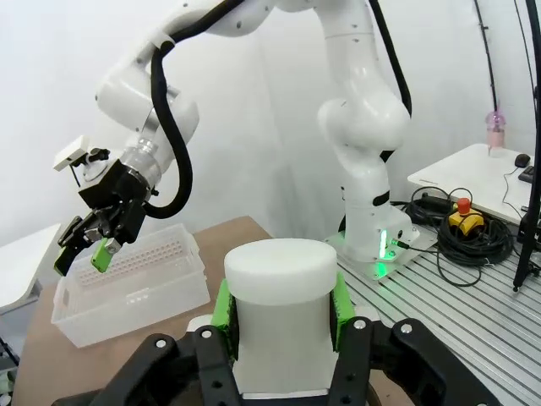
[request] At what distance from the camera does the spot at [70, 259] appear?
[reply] Maybe 36.3 centimetres.
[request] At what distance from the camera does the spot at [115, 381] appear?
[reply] Maybe 8.0 centimetres.
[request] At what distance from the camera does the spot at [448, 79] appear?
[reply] Maybe 169.0 centimetres.
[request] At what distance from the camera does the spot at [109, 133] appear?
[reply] Maybe 116.8 centimetres.
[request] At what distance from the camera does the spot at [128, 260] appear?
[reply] Maybe 61.6 centimetres.
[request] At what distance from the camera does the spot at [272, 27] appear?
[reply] Maybe 130.5 centimetres.
